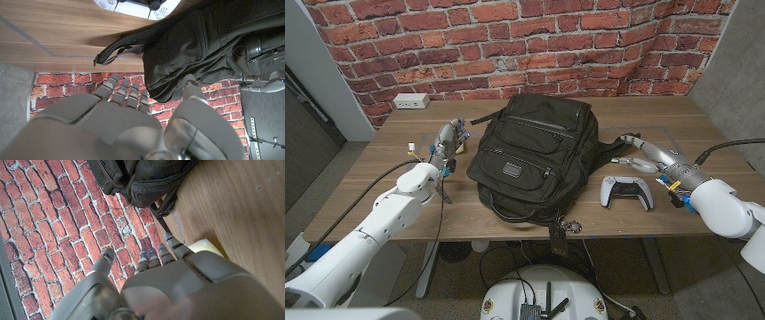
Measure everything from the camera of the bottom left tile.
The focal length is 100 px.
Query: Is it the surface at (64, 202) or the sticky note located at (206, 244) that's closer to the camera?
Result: It's the sticky note located at (206, 244).
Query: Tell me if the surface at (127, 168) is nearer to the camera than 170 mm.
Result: yes
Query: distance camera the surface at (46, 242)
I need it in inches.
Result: Roughly 21.8 in from the viewpoint.
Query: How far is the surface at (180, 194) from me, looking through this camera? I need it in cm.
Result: Its depth is about 22.7 cm.
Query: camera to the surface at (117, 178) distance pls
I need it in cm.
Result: Close to 16.8 cm.
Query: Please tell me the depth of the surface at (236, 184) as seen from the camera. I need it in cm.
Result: 11.3 cm or so.
